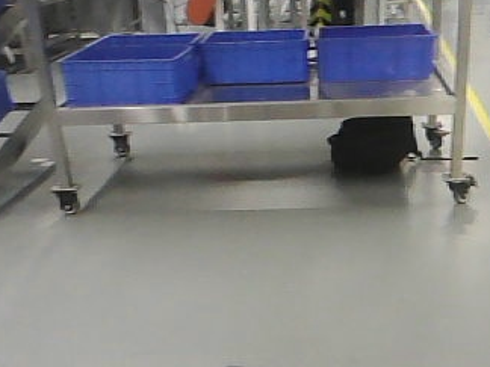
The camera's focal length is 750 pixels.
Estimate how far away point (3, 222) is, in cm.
261.0
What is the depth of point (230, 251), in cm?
233.3
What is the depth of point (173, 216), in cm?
260.3
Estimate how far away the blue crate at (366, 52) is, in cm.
278.4
